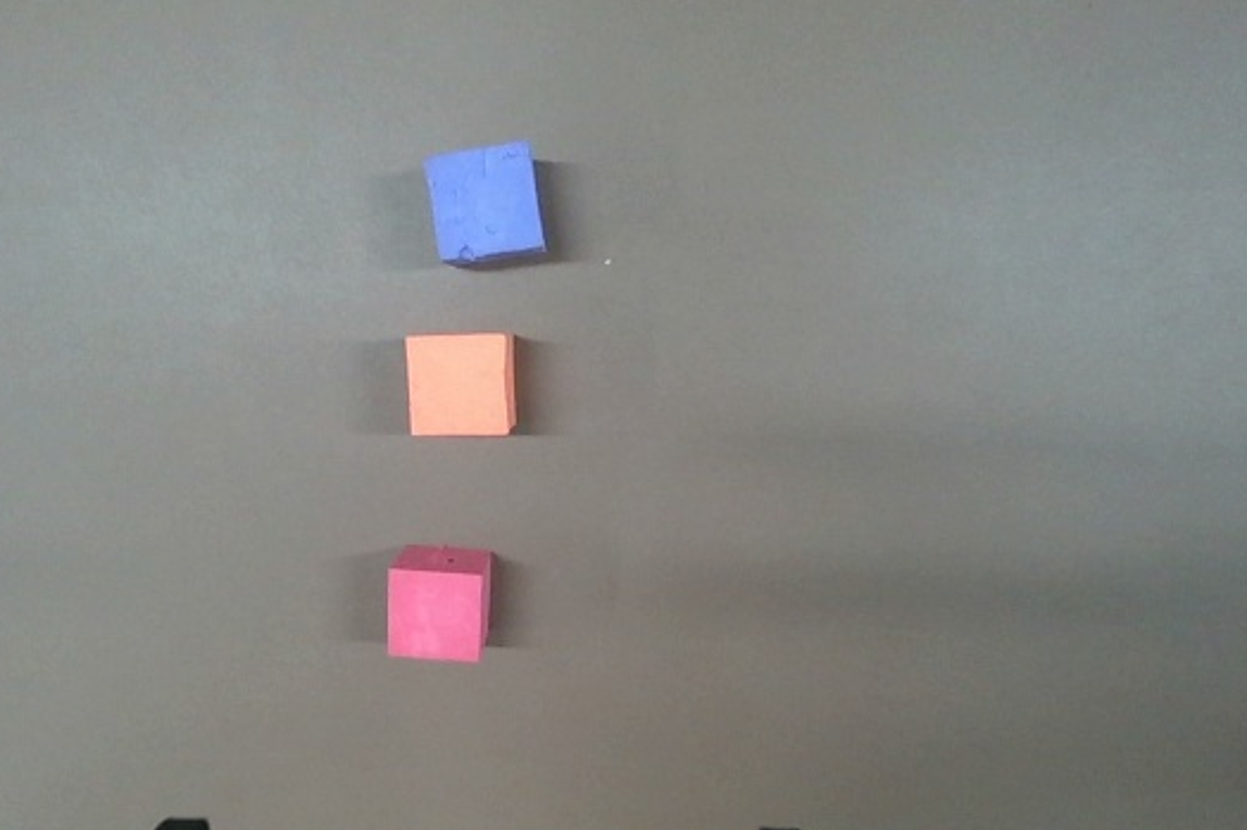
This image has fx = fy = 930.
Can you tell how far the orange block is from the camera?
54.8 cm
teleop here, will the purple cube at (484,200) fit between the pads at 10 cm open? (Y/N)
Y
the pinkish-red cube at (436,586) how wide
6.4 cm
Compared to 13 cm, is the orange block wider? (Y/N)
N
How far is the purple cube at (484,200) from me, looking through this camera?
53.2 cm
